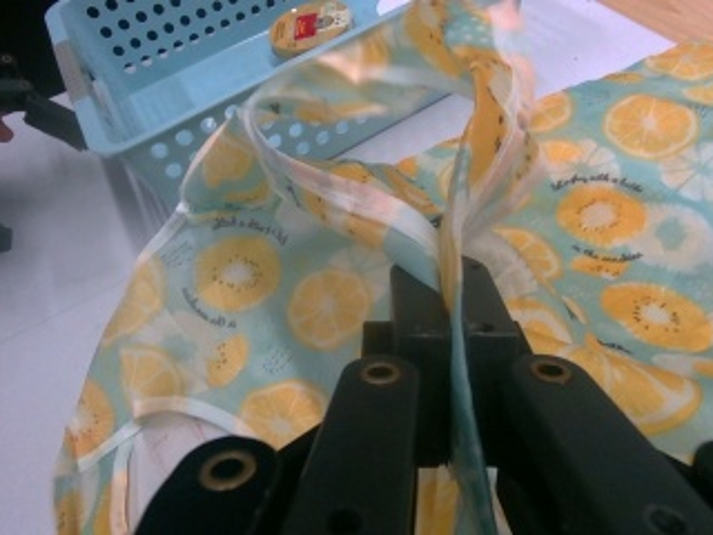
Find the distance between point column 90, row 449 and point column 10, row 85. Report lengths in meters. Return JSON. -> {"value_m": 0.235}
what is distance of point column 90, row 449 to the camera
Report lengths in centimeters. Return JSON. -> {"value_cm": 25.5}
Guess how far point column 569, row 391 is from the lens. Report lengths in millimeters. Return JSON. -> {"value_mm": 66}
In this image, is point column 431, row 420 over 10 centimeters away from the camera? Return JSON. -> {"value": false}
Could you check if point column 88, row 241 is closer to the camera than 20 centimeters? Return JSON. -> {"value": false}
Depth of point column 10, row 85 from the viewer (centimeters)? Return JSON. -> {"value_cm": 32.4}
